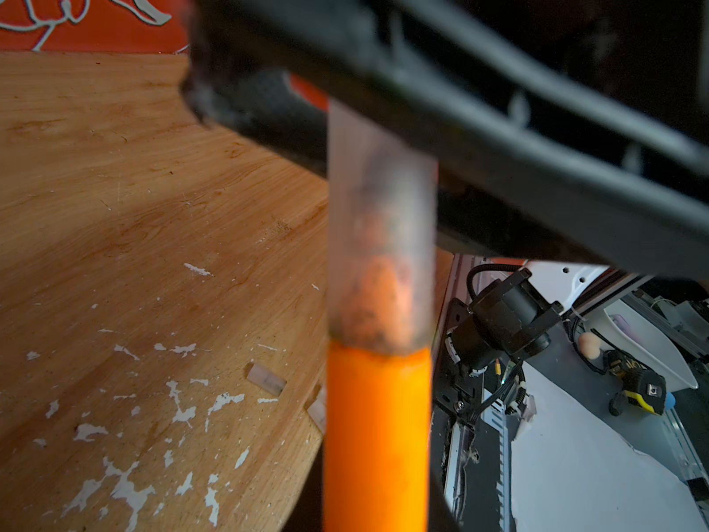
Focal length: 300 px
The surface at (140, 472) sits 224 mm from the camera.
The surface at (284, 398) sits 298 mm from the camera.
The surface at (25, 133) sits 354 mm from the camera.
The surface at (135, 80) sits 509 mm from the camera.
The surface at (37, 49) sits 474 mm from the camera.
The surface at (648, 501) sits 424 mm from the camera.
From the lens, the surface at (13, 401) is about 220 mm away.
